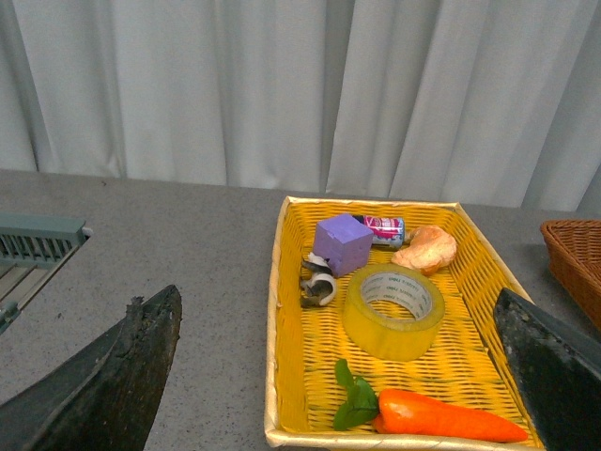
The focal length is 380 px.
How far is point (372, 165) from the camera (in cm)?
72.6
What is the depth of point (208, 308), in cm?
47.4
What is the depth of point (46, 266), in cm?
59.5
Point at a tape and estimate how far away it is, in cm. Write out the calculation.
Position in the image: (391, 338)
Edge pixels: (346, 298), (439, 327)
Apparent span = √((439 - 346)² + (327 - 298)²) = 97 px
Real span ≈ 10.4 cm
Distance from the camera = focal length · real span / apparent span = 380 · 10.4 / 97 = 40.7 cm
